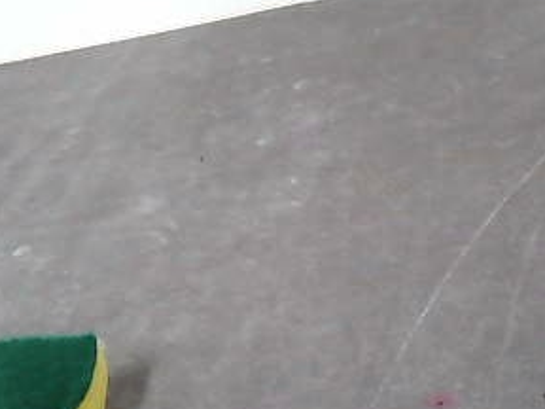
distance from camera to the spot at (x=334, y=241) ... 41 centimeters
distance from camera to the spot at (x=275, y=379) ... 33 centimeters
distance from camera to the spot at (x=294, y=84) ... 60 centimeters
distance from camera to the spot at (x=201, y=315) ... 38 centimeters
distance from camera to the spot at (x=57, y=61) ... 79 centimeters
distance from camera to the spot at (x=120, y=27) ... 80 centimeters
